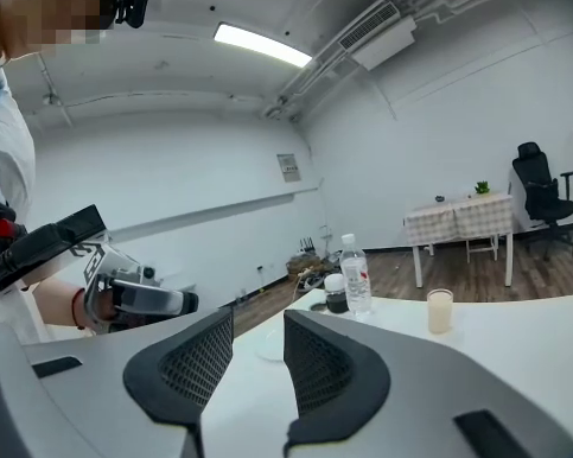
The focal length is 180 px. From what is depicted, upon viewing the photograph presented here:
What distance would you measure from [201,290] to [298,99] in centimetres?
357.8

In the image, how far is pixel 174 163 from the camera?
1.99 meters

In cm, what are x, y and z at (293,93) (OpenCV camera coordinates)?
(19.4, -227.7, 259.8)

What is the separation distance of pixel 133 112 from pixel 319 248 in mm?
3875

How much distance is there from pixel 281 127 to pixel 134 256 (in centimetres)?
333.5

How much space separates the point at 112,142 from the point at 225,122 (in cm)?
173.1

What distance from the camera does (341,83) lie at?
253.6 centimetres

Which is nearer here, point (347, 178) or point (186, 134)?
point (186, 134)

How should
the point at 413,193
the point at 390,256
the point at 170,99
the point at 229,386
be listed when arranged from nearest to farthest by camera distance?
the point at 229,386, the point at 170,99, the point at 413,193, the point at 390,256

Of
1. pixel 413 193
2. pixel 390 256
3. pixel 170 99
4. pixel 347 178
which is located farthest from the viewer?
pixel 347 178

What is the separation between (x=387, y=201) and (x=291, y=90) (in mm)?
2403

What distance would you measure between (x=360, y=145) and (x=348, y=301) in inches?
117.75

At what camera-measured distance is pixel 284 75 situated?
2.34 metres

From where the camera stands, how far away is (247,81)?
222.5 centimetres

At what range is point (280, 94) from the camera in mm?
2411

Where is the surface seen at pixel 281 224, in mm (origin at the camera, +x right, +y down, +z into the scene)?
(-78, -69, 3060)

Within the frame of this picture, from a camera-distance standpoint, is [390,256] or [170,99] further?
[390,256]

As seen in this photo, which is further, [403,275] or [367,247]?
[367,247]

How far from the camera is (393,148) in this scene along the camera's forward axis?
95.37 inches

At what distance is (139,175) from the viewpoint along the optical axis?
1698 mm

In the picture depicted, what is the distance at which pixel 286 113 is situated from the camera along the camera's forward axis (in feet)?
10.54

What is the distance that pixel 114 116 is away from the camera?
57.84 inches

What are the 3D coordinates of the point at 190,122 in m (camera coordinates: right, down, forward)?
(-1.376, -1.591, 2.155)
